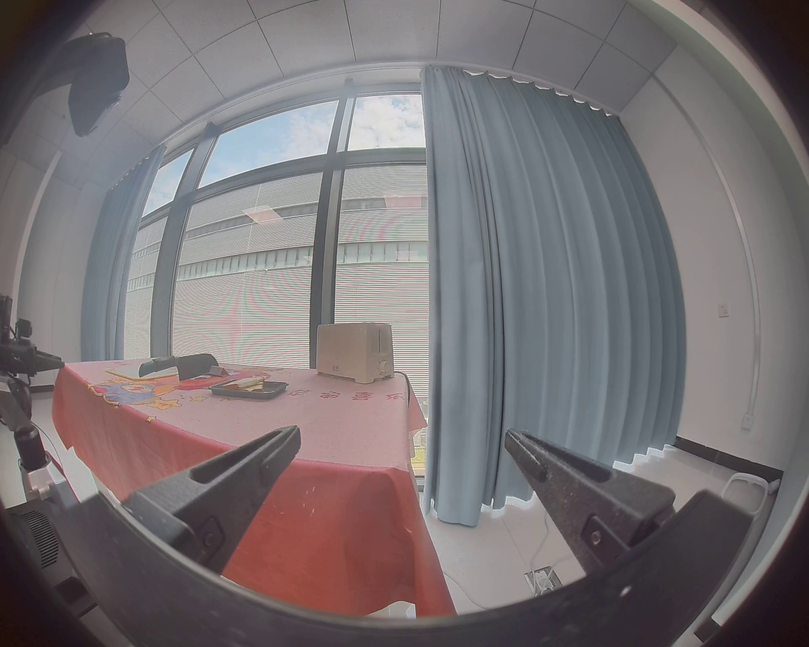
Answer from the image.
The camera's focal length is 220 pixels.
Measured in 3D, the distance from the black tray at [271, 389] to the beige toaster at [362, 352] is 23.7 cm.
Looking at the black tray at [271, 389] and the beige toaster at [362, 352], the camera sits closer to the black tray.
